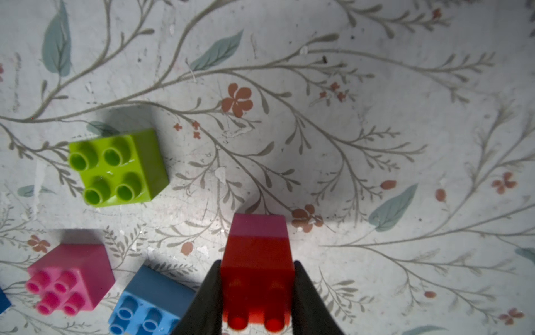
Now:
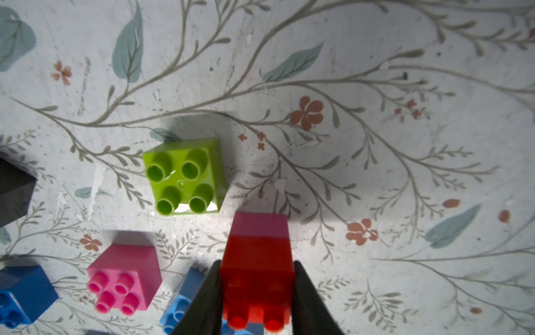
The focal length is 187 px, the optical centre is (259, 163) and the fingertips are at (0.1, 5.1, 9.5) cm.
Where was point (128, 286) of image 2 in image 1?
[69, 284]
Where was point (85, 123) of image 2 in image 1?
[21, 119]
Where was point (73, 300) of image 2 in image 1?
[27, 307]
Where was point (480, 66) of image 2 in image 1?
[393, 47]
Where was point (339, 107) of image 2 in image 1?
[266, 93]
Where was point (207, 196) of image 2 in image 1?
[135, 185]
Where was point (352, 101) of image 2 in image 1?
[278, 87]
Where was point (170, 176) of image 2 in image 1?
[97, 165]
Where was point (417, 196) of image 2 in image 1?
[354, 179]
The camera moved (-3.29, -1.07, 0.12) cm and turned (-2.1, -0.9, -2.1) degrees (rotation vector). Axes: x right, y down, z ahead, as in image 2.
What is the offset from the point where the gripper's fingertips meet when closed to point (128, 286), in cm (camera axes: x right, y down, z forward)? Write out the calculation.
Match in image 1: (69, 284)
Lens distortion: small
With the camera's turn undone = (69, 284) rotated by (2.1, 0.9, 2.1) degrees = (75, 266)
Shift in x = 75 − 128 = -53 px
Pixels from centre = 75 − 259 = -184 px
Depth = (focal length × move right − pixels from centre × move ahead) ÷ shift = (187 × (-3.29) − (-184) × 0.12) ÷ (-53) = (-615.23 − (-22.08)) ÷ (-53) = -593.15 ÷ (-53) = 11.2 cm
Right of the camera ≈ -7.8 cm
Down from the camera ≈ 6.8 cm
Offset = (right, down, depth) − fingertips = (-7.8, 6.8, 11.2) − (0.1, 5.1, 9.5) = (-7.9, 1.7, 1.7) cm
Between the fingers? no
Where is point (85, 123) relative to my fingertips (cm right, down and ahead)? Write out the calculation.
Match in image 1: (21, 119)
Lens distortion: small
With the camera's turn undone = (21, 119) rotated by (2.1, 0.9, 2.1) degrees = (28, 104)
Shift in x = 28 − 85 = -57 px
Pixels from centre = 28 − 259 = -231 px
Depth = (focal length × move right − pixels from centre × move ahead) ÷ shift = (187 × (-3.29) − (-231) × 0.12) ÷ (-57) = (-615.23 − (-27.72)) ÷ (-57) = -587.51 ÷ (-57) = 10.3 cm
Right of the camera = (x − centre x) × depth ÷ focal length = (85 − 259) × 10.3 ÷ 187 = -9.6 cm
Down from the camera = (y − centre y) × depth ÷ focal length = (123 − 163) × 10.3 ÷ 187 = -2.2 cm
Offset = (right, down, depth) − fingertips = (-9.6, -2.2, 10.3) − (0.1, 5.1, 9.5) = (-9.7, -7.3, 0.8) cm
Between the fingers? no
